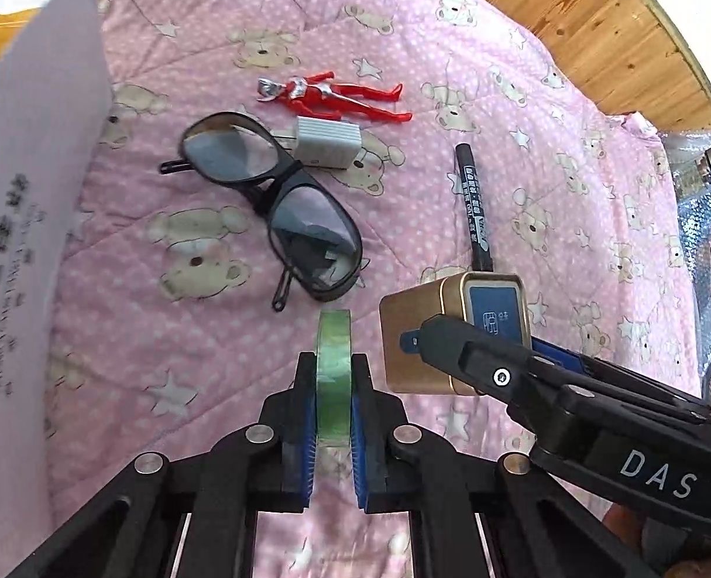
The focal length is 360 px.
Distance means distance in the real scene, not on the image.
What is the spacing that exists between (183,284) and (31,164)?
10.8 cm

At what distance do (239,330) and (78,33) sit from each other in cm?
18.4

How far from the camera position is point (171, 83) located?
0.674 feet

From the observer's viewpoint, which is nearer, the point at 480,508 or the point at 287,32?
the point at 480,508

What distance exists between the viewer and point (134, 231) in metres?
0.179

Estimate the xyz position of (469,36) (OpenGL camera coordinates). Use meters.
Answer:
(0.137, 0.285, -0.321)

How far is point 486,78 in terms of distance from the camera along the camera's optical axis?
12.95 inches

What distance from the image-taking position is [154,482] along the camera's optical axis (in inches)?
2.34

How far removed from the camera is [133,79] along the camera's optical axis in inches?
7.64

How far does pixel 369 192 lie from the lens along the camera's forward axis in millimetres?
242

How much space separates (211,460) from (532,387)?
0.082m

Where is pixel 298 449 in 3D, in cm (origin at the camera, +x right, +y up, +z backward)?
(-1.3, -3.8, -7.8)

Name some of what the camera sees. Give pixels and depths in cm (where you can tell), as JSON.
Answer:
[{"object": "pink quilt", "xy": [448, 20], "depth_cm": 31.0}, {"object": "black marker", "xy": [475, 207], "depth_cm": 26.4}, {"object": "grey charger", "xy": [327, 143], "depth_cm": 21.2}, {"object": "green tape roll", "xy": [334, 342], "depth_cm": 10.9}, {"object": "open cardboard box", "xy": [9, 224]}]

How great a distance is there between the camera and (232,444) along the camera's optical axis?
7.6cm

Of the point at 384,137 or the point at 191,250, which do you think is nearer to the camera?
the point at 191,250

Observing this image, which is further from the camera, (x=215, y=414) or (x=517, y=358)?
(x=215, y=414)

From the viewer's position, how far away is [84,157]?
161 millimetres

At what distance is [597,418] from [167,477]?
9.4cm
